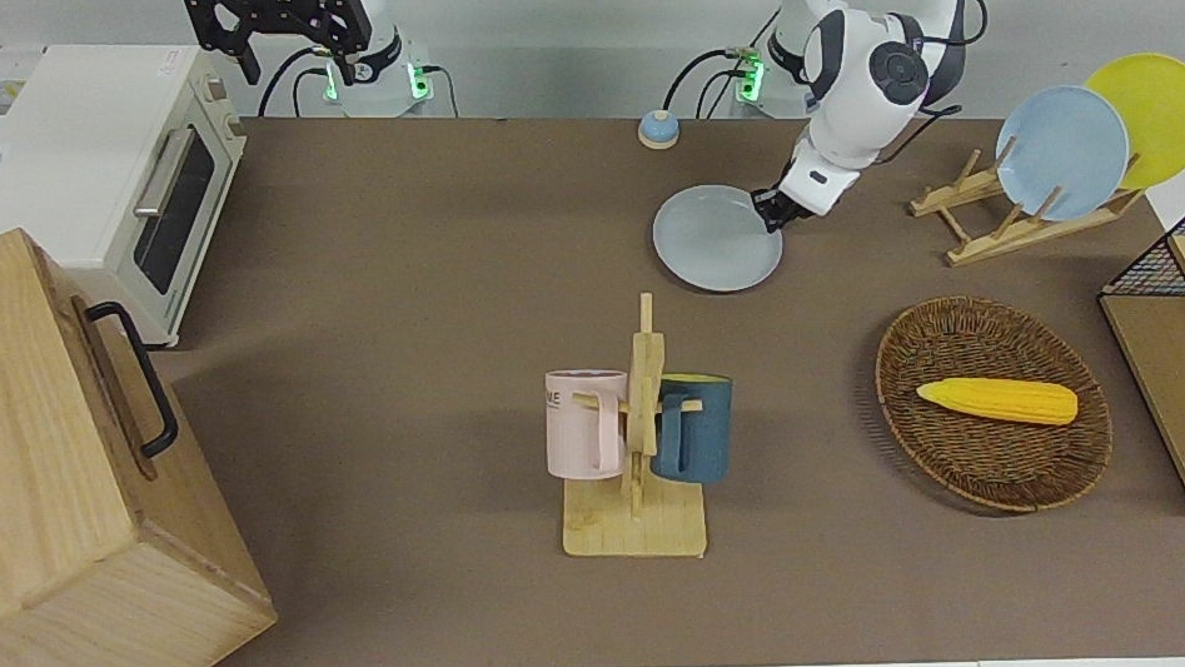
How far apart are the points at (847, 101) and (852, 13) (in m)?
0.124
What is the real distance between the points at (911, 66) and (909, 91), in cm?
3.0
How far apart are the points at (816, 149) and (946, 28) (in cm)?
20.3
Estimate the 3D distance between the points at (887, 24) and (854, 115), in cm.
13.5
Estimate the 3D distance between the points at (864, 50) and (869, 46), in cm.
0.6
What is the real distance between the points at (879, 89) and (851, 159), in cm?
10.6
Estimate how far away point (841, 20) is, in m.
0.874
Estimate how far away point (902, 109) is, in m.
0.812
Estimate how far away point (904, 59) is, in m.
0.812
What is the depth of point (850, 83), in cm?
82.9
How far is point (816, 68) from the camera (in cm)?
88.5
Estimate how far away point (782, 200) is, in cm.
102.2
